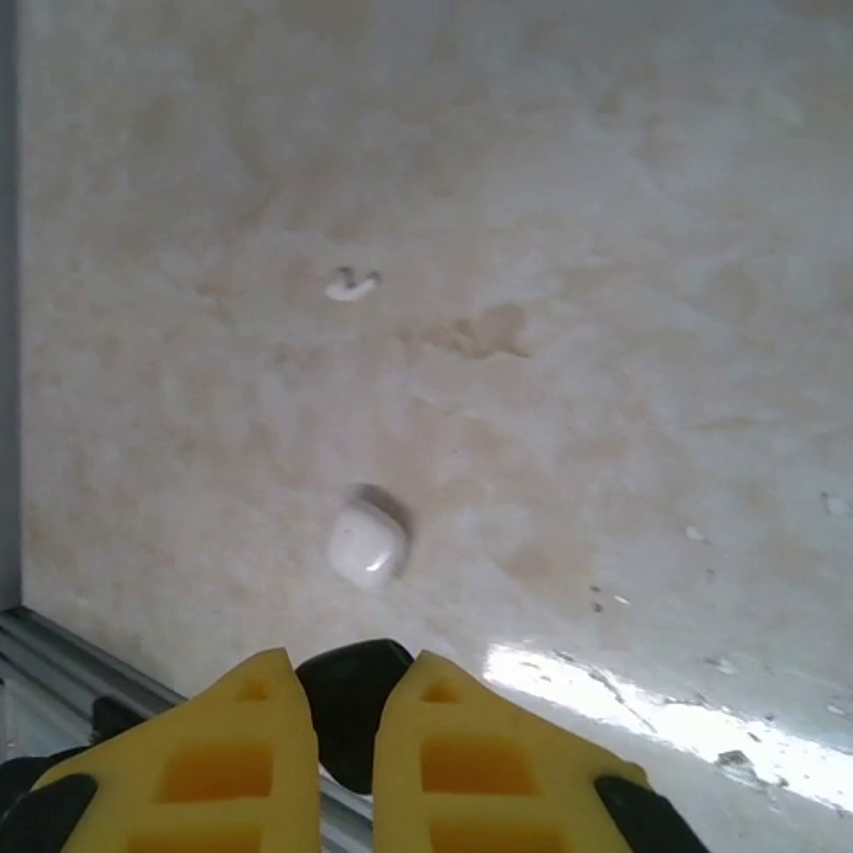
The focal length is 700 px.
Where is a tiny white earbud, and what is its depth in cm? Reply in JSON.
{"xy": [349, 283], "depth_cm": 40.2}
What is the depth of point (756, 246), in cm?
26.7
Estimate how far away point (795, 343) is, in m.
0.26
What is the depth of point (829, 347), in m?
0.25
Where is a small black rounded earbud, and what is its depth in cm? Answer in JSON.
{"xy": [349, 711], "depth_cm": 8.4}
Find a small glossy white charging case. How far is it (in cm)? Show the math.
Location: (366, 539)
Edge pixels: (344, 579), (388, 514)
Span in the image = √((388 − 344)² + (579 − 514)²) = 78 px
Real span ≈ 4.5 cm
Depth = focal length × real span ÷ span in the image = 700 × 4.5 ÷ 78 = 40.4 cm
